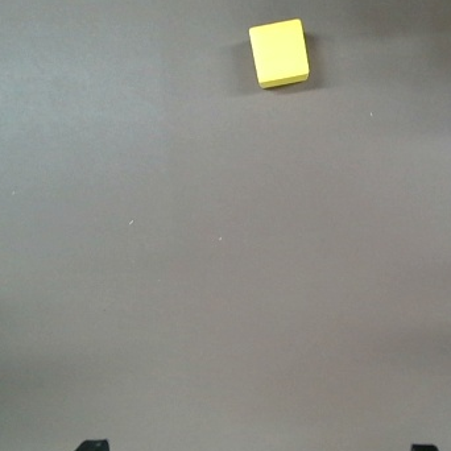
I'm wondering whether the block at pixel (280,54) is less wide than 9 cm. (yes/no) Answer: yes
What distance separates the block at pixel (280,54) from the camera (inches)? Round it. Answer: 19 in
